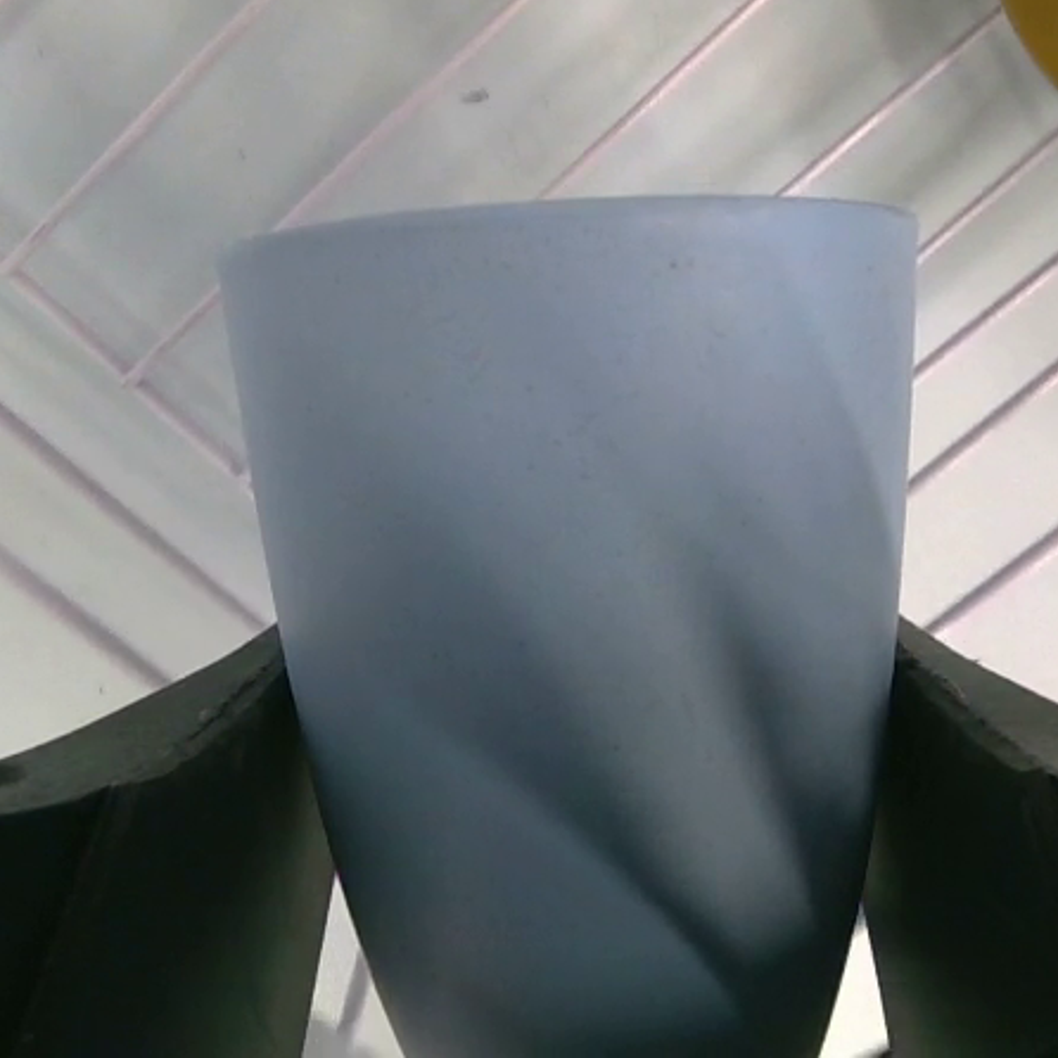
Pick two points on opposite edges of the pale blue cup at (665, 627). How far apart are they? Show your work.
Actual size ≈ 6.6 cm
Opposite edges: (281, 627), (895, 627)
Size in the image = 895 − 281 = 614 px
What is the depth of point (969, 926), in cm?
8.8
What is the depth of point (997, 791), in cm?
8.1
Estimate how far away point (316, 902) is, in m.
0.116
